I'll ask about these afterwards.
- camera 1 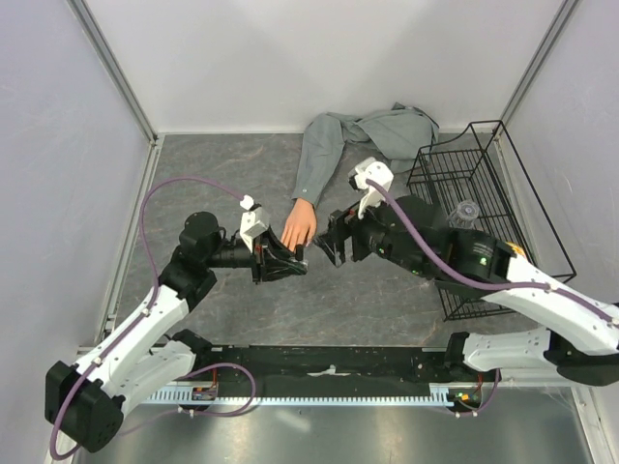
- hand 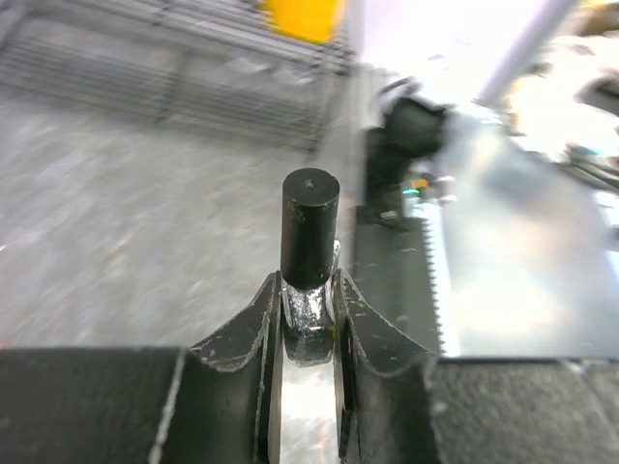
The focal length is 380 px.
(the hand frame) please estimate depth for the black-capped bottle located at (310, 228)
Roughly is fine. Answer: 10 centimeters
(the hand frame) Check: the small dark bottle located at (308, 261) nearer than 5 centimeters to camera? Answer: No
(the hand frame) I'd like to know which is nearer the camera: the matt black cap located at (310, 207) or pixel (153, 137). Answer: The matt black cap located at (310, 207)
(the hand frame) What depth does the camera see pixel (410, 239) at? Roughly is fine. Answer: 52 centimeters
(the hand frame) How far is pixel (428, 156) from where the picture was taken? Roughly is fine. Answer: 47 centimeters
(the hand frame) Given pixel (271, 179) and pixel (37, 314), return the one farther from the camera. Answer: Pixel (271, 179)
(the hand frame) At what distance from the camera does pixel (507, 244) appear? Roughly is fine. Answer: 57 centimeters
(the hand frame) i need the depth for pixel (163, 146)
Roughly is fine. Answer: 49 centimeters
